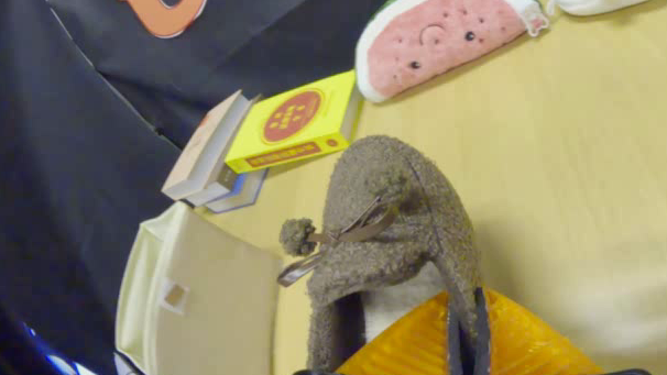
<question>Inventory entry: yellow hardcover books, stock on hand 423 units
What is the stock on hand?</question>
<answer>The stock on hand is 423 units.</answer>
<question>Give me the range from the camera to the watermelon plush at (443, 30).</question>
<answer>About 42.2cm from the camera.</answer>
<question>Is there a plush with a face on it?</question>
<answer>Yes, a watermelon one.</answer>
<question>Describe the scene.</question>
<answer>A light wooden surface holds a fuzzy brown slipper-like item with a bow and pom-poms, a few books, a cream bag or case, and a watermelon plush. Dark fabric covers the left side, and orange gripper fingers reach in from the bottom.</answer>
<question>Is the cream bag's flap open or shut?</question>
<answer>The flap appears to be shut.</answer>
